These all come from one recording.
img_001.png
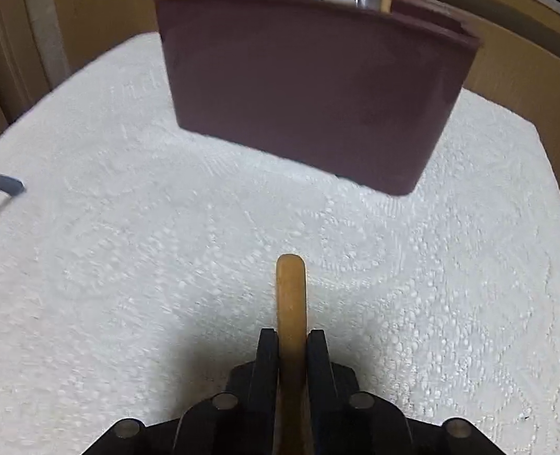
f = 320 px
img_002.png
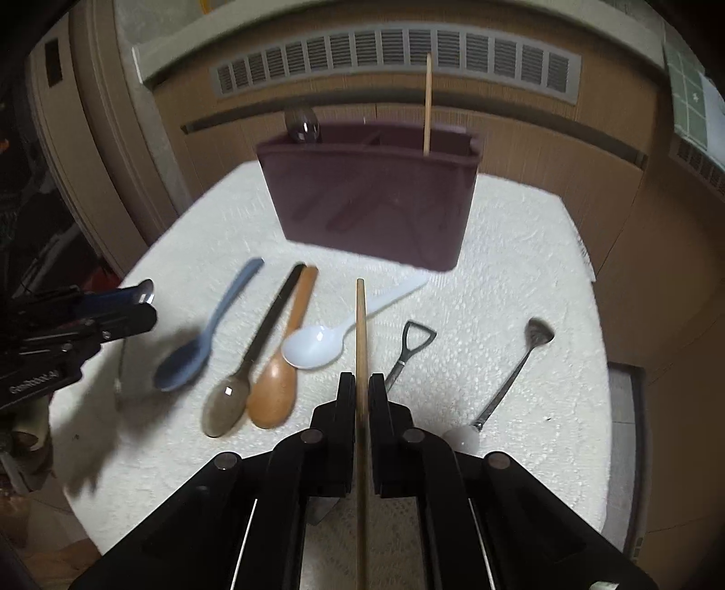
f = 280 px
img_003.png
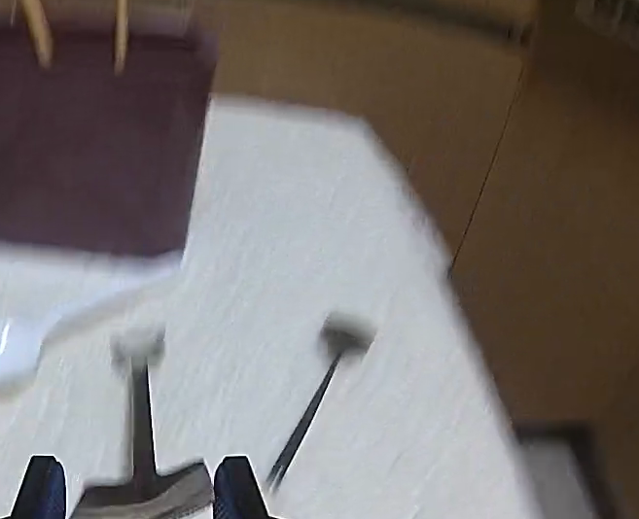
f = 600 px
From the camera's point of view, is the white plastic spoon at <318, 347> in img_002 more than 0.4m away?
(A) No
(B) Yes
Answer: (A) No
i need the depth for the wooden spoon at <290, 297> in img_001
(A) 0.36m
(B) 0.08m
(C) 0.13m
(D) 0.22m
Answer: (C) 0.13m
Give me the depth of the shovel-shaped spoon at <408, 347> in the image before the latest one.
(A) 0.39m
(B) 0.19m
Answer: (B) 0.19m
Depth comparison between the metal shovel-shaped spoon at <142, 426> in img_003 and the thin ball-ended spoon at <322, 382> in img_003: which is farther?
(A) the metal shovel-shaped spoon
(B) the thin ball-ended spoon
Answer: (B) the thin ball-ended spoon
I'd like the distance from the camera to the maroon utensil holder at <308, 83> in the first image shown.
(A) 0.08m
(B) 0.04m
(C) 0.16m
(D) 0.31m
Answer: (C) 0.16m
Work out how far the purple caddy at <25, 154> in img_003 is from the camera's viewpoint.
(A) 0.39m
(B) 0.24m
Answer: (B) 0.24m
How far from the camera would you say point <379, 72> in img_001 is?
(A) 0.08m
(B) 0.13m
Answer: (B) 0.13m
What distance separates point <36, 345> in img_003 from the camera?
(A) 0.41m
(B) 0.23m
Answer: (B) 0.23m
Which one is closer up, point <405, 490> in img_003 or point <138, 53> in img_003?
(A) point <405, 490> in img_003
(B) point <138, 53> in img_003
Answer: (A) point <405, 490> in img_003
